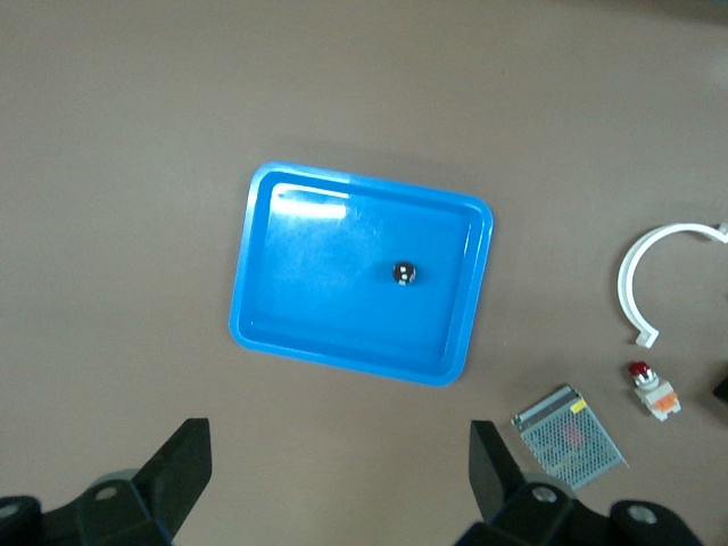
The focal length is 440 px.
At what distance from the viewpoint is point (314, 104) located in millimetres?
618

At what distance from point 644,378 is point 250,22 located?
741 mm

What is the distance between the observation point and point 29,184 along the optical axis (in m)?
0.65

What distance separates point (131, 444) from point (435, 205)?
582 millimetres

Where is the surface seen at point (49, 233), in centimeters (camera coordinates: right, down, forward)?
(-47.4, -6.6, 65.1)

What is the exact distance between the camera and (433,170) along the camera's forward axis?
619mm

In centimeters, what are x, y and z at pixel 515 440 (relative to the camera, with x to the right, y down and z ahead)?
(21.8, 23.9, 64.5)

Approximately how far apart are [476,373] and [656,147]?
1.319ft

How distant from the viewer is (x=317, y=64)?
2.013 ft

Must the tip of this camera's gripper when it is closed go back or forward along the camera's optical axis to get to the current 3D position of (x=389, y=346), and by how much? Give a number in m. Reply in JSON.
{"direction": "forward", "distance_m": 0.476}

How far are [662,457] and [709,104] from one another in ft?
1.65

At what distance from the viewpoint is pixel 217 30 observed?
2.020ft

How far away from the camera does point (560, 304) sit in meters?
0.63

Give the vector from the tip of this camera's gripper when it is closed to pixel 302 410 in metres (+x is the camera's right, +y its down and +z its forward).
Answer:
(-0.087, 0.135, 0.492)

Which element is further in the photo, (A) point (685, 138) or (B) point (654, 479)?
(B) point (654, 479)

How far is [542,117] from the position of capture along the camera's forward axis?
1.989ft

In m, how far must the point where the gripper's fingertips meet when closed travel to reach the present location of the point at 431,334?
0.48

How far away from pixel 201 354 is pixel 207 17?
482 millimetres

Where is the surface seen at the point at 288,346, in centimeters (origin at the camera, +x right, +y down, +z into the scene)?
(-11.2, 9.7, 62.6)

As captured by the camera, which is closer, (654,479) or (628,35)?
(628,35)

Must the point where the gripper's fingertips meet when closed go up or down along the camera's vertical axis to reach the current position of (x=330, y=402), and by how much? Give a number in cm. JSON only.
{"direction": "down", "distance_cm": 12.2}

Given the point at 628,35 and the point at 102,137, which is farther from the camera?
the point at 102,137

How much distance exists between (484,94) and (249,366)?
513 millimetres

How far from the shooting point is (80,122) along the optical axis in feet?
2.08

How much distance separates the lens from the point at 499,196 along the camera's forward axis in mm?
618
